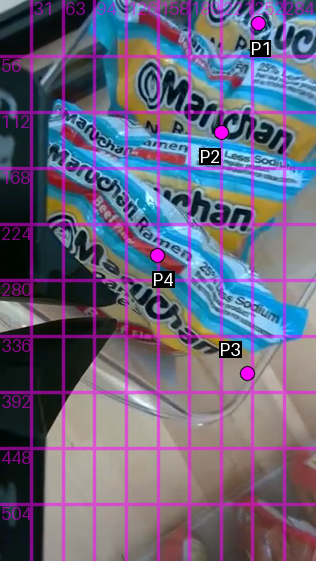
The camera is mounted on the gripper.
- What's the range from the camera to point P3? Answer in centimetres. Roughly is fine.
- Approx. 22cm.
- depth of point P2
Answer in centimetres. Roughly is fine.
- Approx. 14cm.
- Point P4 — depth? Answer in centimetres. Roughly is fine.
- Approx. 11cm.
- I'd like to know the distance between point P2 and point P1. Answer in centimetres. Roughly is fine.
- Approx. 6cm.
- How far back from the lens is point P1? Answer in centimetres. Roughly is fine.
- Approx. 15cm.
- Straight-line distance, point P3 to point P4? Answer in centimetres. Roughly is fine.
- Approx. 15cm.
